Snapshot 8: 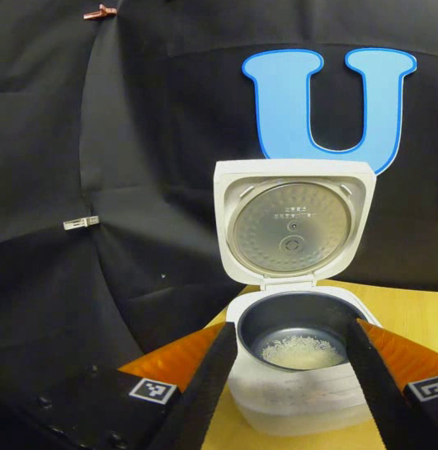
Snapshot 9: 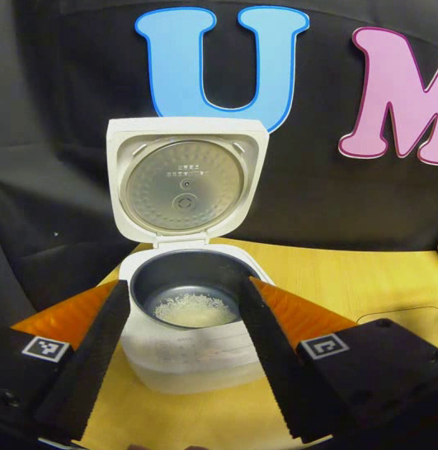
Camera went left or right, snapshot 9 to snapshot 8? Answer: Left.
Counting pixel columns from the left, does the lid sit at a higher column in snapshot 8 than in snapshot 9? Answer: Yes.
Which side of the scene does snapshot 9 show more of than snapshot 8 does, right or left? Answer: Right.
